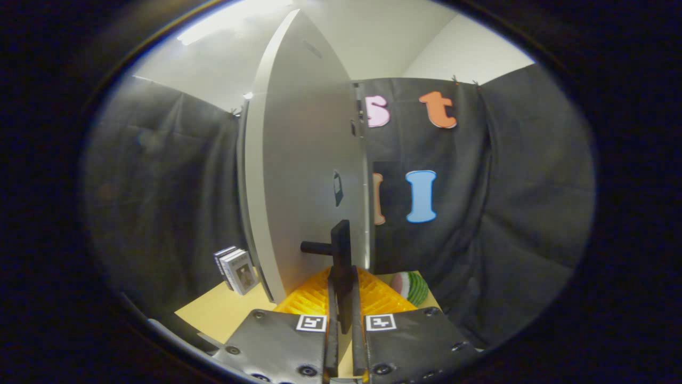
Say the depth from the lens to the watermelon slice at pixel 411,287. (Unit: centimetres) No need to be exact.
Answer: about 58 centimetres
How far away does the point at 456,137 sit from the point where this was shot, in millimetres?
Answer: about 640 millimetres
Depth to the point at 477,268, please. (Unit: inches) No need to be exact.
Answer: about 29 inches
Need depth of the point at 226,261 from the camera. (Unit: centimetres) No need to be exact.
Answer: about 58 centimetres
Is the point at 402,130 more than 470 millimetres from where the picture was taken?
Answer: yes
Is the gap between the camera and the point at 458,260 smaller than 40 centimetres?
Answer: no
